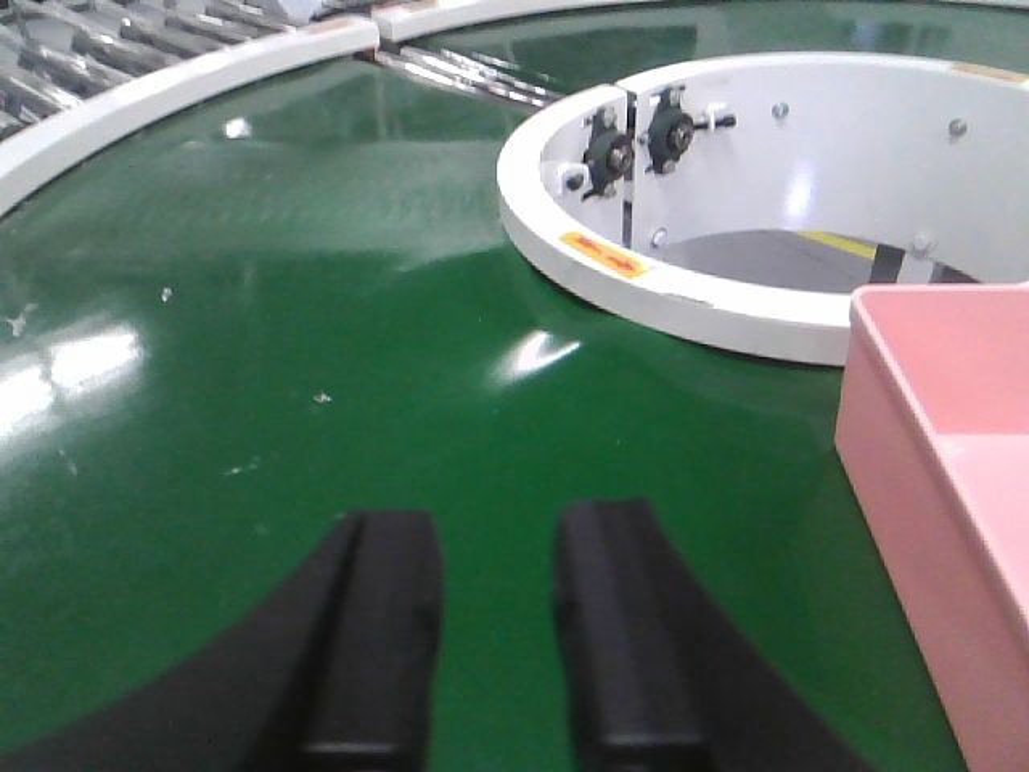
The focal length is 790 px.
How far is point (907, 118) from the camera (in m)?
0.949
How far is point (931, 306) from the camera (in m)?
0.434
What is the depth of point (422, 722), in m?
0.083
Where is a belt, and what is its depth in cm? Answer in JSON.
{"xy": [290, 288], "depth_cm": 65.9}
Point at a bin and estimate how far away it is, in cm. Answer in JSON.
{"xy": [951, 481], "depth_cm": 31.2}
